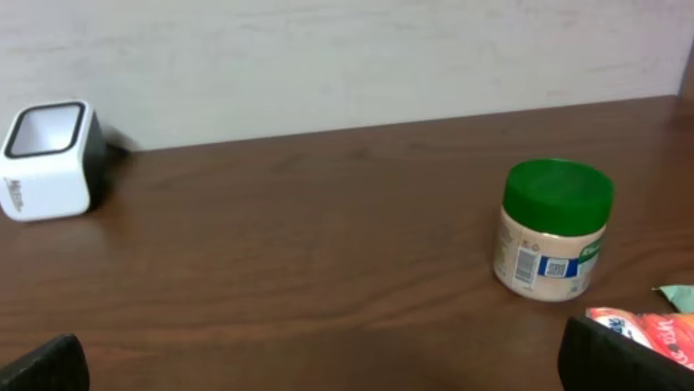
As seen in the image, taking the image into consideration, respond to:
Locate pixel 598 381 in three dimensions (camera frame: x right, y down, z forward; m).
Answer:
(0.045, 0.033, 0.086)

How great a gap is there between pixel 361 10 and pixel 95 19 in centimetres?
29.2

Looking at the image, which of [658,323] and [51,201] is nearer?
[658,323]

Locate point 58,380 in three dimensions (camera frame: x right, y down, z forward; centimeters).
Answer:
(-5.3, 3.4, 8.1)

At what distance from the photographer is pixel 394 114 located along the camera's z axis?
1.937 feet

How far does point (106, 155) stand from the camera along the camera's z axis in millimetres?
564

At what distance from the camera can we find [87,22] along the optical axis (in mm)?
491

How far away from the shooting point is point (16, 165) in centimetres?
41.7

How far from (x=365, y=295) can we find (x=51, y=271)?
0.879 ft

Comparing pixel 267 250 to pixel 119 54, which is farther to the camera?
pixel 119 54

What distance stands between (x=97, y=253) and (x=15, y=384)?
370 millimetres

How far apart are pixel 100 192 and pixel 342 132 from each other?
29.1 centimetres

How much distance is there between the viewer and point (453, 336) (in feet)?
1.029

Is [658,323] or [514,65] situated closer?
[658,323]

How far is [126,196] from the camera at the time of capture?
1.576ft

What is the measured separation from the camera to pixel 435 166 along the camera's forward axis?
511 mm

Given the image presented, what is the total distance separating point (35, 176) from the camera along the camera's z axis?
0.415 meters

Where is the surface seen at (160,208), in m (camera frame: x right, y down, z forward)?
(-0.188, 0.013, 0.458)

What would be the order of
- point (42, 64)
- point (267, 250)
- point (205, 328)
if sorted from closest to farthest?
point (205, 328) < point (267, 250) < point (42, 64)

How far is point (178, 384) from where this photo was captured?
285 mm

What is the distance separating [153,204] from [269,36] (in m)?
0.226

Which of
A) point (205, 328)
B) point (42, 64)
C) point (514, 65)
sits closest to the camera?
point (205, 328)

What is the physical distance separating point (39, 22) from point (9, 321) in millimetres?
333
